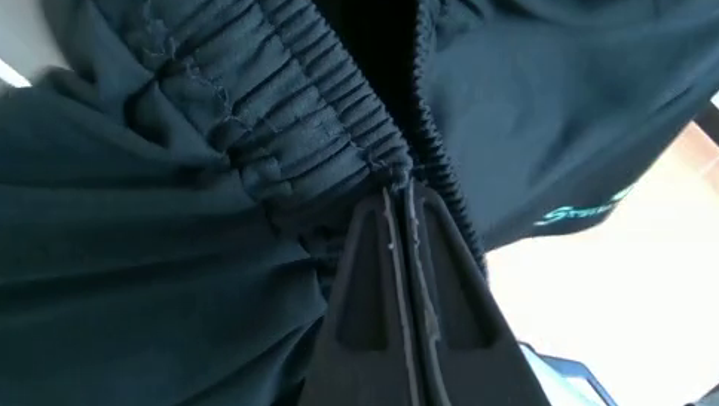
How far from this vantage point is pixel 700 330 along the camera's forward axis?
4.035 ft

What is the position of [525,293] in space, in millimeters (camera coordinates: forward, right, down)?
(1251, 432, 236)

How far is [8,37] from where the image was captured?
0.598 meters

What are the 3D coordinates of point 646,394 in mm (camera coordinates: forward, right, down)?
(1177, 718, 479)

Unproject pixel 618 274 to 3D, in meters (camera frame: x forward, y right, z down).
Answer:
(1.275, 0.691, 0.190)

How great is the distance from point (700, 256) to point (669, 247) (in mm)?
86

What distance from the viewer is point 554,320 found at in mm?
1233

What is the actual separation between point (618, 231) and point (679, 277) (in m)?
0.195

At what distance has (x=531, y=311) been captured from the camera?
123.8cm

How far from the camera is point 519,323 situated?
1.224 m

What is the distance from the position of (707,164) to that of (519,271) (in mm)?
656

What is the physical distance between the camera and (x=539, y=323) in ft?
4.031

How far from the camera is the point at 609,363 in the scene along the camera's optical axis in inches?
47.29

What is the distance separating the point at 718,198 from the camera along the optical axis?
4.421ft

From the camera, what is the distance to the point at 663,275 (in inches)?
50.23

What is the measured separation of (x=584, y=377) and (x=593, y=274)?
0.372m
